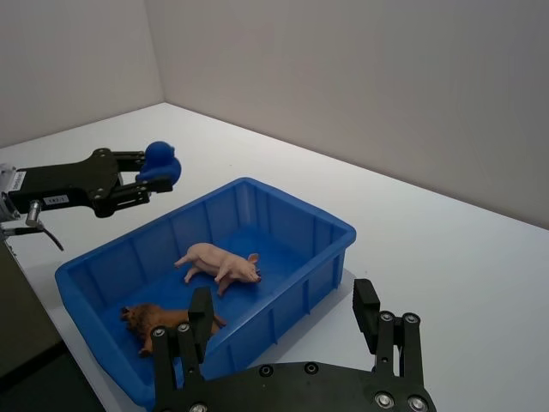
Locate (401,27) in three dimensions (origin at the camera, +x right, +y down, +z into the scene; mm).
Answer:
(177, -246, 461)

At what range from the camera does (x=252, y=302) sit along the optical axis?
14.10 inches

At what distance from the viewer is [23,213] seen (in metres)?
0.331

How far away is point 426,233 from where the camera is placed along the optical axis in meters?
0.443

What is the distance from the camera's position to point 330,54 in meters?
0.555

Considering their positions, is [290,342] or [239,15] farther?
[239,15]

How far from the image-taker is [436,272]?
386mm

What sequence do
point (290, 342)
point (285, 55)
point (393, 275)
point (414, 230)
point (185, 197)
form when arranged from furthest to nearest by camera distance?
point (285, 55), point (185, 197), point (414, 230), point (393, 275), point (290, 342)

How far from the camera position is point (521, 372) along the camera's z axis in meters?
0.285

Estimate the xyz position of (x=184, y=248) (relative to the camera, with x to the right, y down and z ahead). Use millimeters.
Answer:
(-106, 50, 402)

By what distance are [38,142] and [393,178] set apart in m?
0.787

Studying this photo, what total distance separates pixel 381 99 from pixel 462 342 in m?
0.366

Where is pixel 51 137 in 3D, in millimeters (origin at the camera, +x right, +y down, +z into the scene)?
(-526, -164, 798)

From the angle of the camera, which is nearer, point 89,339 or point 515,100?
point 89,339

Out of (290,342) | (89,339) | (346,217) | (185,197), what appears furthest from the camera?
(185,197)

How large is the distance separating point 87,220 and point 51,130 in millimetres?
444

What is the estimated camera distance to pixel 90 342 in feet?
0.825

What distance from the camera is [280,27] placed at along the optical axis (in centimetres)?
60.1

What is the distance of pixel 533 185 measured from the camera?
1.410 ft

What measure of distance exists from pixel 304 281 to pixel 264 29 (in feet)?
1.689

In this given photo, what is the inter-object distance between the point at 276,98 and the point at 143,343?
0.522 meters

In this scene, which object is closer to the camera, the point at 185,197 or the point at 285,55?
the point at 185,197

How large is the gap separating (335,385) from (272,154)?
1.869 feet
